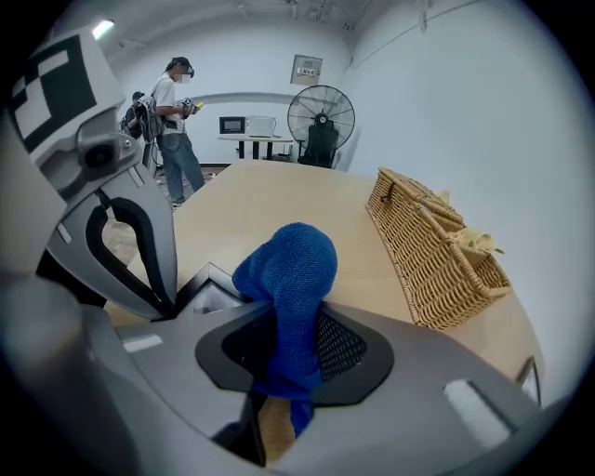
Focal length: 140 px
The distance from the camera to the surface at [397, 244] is 0.19 metres.
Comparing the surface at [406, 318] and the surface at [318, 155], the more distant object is the surface at [318, 155].
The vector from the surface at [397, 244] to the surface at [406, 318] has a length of 0.11 metres.
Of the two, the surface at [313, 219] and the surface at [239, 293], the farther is the surface at [313, 219].
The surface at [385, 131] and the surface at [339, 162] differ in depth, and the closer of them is the surface at [385, 131].
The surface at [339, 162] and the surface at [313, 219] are 2.22 metres apart.
